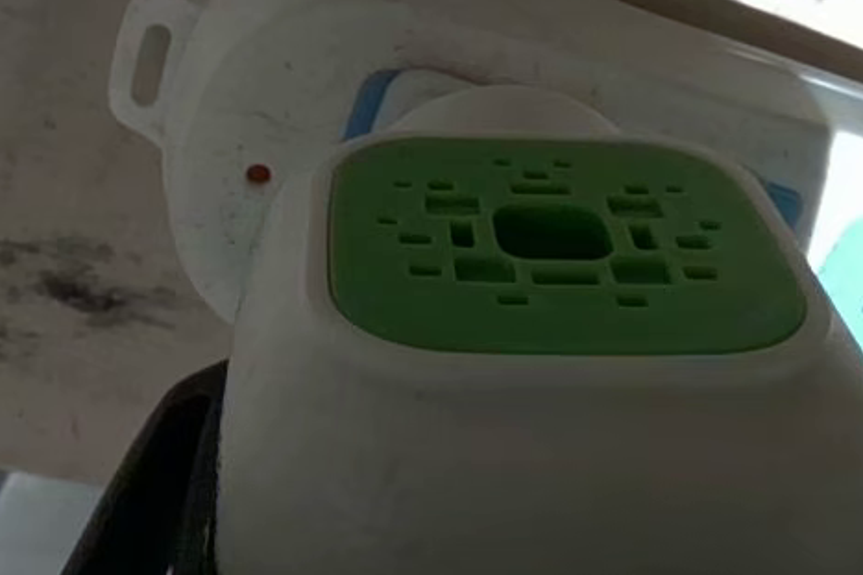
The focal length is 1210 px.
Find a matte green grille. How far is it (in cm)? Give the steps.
Pixel: (523, 246)
Endpoints: (329, 246), (795, 246)
Size in pixels = 795 - 329 = 466 px
Actual size ≈ 3.9 cm
Distance from the camera = focal length * actual size / size in pixels = 1210 * 3.9 / 466 = 10.1 cm
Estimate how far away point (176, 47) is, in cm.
16.7
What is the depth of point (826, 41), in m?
0.182
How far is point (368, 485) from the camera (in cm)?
8.5
